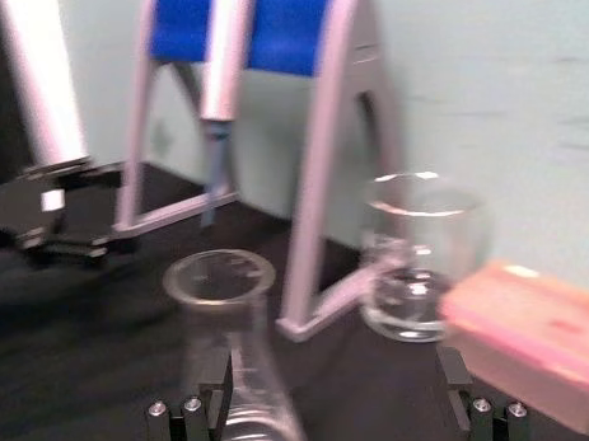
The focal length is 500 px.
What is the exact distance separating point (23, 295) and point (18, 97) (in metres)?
0.643

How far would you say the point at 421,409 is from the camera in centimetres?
34.6

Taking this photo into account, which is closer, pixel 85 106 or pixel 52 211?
pixel 52 211

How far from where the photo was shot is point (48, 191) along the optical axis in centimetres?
37.6

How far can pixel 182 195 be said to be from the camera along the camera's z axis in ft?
2.368

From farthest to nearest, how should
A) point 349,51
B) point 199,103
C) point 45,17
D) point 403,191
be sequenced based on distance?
1. point 45,17
2. point 199,103
3. point 403,191
4. point 349,51

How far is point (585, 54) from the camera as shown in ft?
1.090

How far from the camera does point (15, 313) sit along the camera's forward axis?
46.0cm

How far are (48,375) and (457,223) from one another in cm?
32.7

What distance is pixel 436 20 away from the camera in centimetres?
40.6

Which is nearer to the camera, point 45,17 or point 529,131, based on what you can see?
point 529,131

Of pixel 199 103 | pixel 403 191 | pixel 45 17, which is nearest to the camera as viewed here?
pixel 403 191

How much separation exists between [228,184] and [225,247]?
0.149 metres

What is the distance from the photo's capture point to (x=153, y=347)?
0.414 meters

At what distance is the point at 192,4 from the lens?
48.3cm

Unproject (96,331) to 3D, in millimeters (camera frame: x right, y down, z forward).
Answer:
(-169, 94, 434)

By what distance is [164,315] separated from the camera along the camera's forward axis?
45.3 centimetres

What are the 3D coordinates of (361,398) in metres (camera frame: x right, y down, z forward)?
(0.048, 0.126, 0.358)

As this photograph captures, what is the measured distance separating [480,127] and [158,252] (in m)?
0.358

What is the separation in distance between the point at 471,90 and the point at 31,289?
44.9 cm

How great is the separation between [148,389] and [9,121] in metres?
0.819

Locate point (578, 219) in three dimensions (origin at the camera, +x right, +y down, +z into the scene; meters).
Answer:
(0.216, -0.001, 0.372)

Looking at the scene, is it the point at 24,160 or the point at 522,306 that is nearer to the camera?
the point at 522,306
